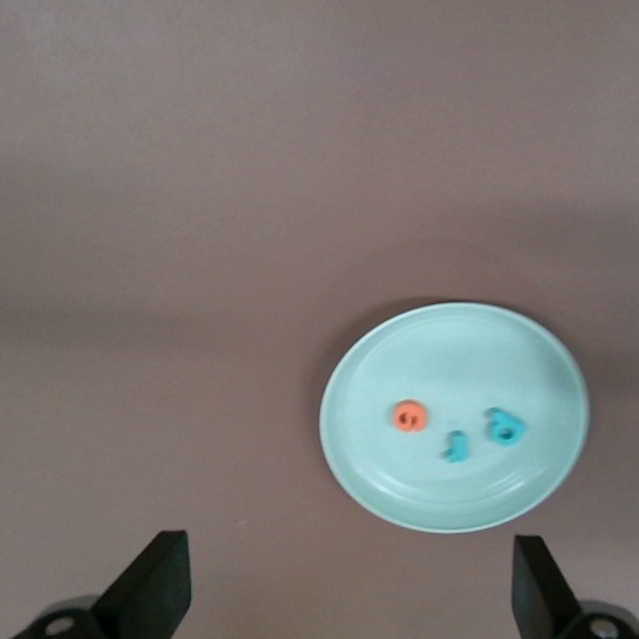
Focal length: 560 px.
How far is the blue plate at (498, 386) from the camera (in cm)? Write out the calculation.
Actual size ≈ 20.0 cm
Edges: (320, 417), (588, 417)
Size in the image = 588 - 320 = 268 px
Depth = focal length * actual size / size in the image = 560 * 20.0 / 268 = 41.8 cm
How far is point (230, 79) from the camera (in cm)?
35.0
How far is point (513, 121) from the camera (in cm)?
35.9
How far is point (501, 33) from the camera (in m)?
0.340
